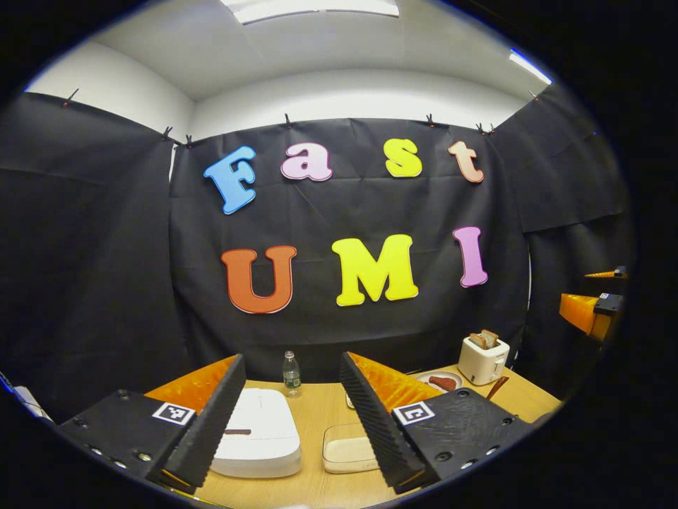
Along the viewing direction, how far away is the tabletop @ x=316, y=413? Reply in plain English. The tabletop @ x=316, y=413 lies at roughly 50.2 centimetres from the camera.
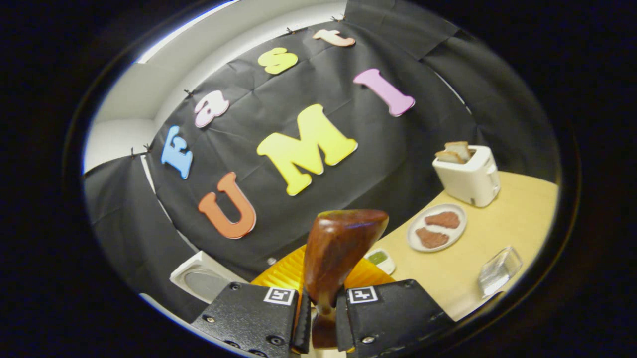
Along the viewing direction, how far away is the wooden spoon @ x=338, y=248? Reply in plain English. The wooden spoon @ x=338, y=248 lies at roughly 5.7 centimetres from the camera.
